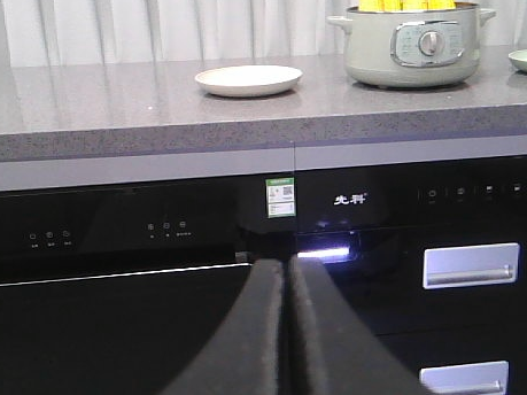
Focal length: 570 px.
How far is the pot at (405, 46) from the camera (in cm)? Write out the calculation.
Actual size ≈ 23.0 cm
Edges: (345, 49), (479, 43)
Apparent size = √((479 - 345)² + (49 - 43)²) = 134 px
Depth = focal length × actual size / apparent size = 570 × 23.0 / 134 = 97.8 cm
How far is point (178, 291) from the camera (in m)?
0.92
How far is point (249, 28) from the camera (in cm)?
144.0
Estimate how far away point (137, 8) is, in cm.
139.6
